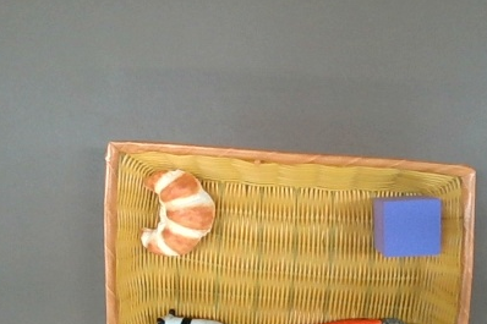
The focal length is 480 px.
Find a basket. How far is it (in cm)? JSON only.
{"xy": [288, 258], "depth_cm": 57.7}
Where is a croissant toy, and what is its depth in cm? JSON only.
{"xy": [187, 209], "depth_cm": 52.4}
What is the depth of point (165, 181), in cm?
53.0
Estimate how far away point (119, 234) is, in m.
0.531
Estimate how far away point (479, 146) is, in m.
0.561
